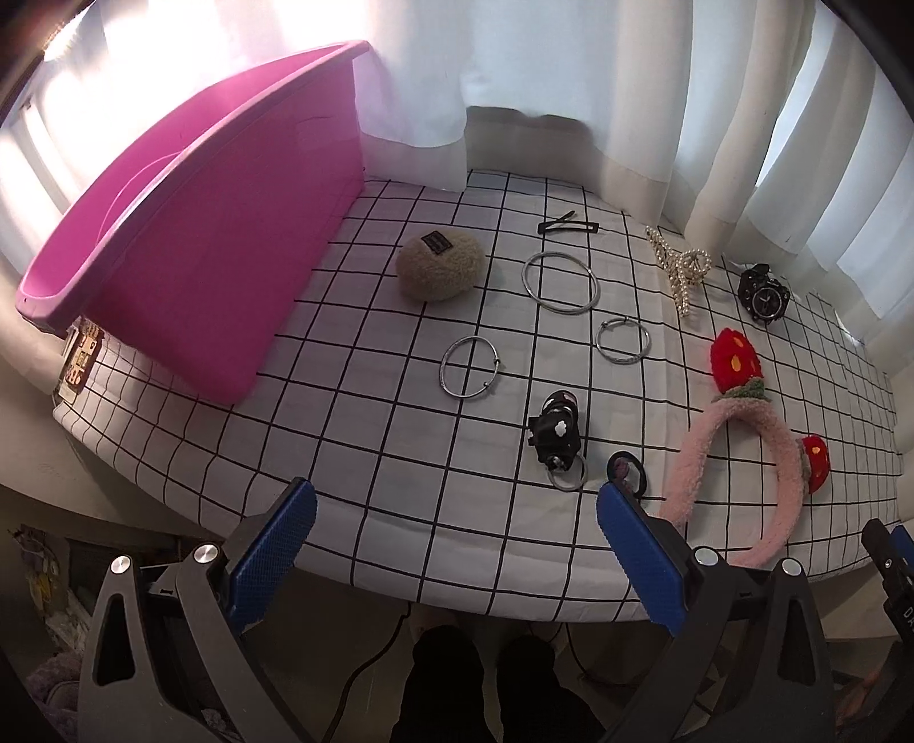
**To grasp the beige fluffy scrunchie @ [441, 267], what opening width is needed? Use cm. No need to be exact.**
7

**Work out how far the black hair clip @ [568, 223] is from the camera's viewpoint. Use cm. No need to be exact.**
33

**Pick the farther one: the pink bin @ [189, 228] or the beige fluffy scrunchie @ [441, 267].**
beige fluffy scrunchie

